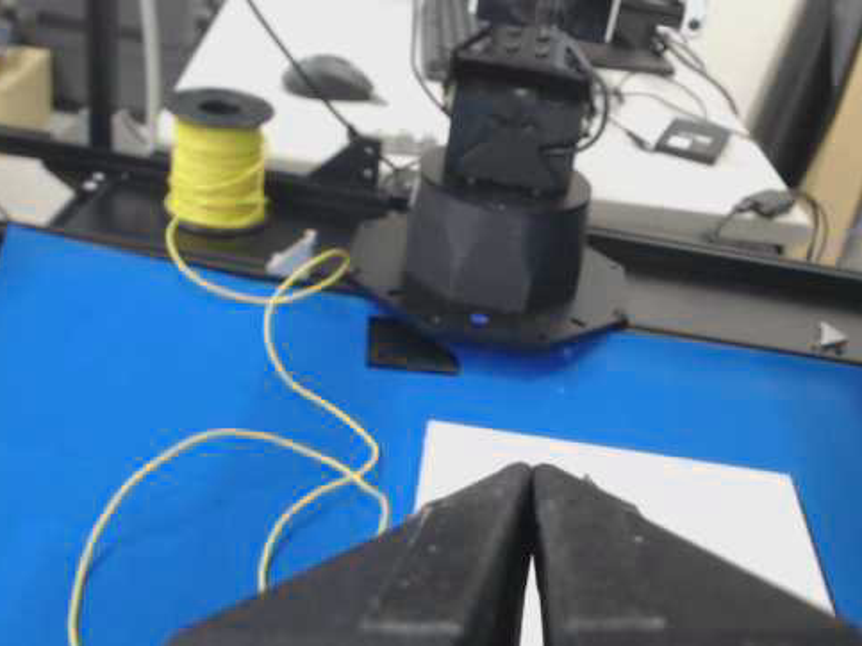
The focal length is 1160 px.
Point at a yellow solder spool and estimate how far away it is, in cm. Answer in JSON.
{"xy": [220, 157], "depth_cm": 70.6}
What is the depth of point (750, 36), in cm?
172.1
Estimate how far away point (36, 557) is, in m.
0.449
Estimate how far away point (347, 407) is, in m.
0.573
